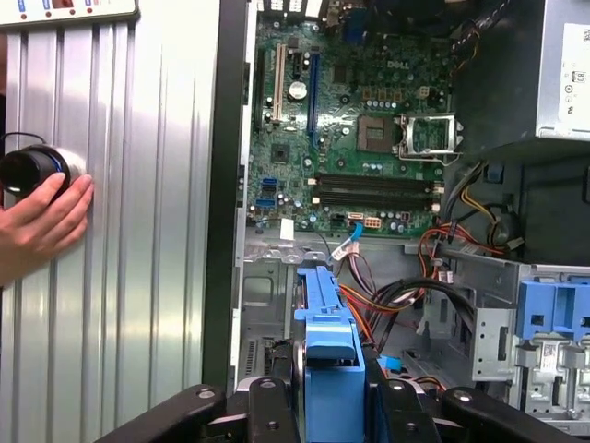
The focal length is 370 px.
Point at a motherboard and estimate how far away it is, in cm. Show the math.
Location: (333, 91)
Endpoints: (344, 231), (356, 29)
Span in the image = √((356 − 344)² + (231 − 29)²) = 202 px
True span ≈ 23.6 cm
Depth = focal length × true span ÷ span in the image = 370 × 23.6 ÷ 202 = 43.2 cm
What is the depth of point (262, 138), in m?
0.427
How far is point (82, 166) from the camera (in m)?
0.430
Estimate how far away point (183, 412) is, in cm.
9.6
